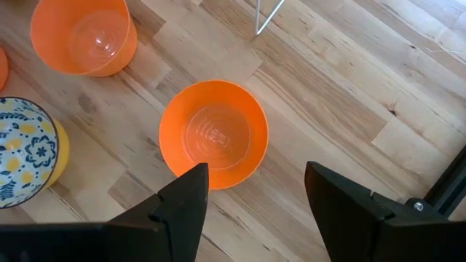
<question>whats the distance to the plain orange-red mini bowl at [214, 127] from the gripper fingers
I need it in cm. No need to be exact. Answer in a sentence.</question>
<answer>Right now, the plain orange-red mini bowl at [214, 127] is 20 cm from the gripper tips.</answer>
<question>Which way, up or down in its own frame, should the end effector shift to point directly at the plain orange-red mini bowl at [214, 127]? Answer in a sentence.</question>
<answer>To aim directly at the plain orange-red mini bowl at [214, 127], the end effector must shift, in its own frame, down.</answer>
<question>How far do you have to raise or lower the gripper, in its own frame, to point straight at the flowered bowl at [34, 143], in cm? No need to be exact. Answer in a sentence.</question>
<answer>For the arm to point straight at the flowered bowl at [34, 143], its up/down shift in the tool frame is 6 cm down.</answer>
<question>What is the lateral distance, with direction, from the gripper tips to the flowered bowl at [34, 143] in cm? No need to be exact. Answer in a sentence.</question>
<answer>The side offset from the fingertips to the flowered bowl at [34, 143] works out to 28 cm left.</answer>
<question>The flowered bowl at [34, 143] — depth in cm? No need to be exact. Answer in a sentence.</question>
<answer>The flowered bowl at [34, 143] appears at a camera distance of 30 cm.</answer>
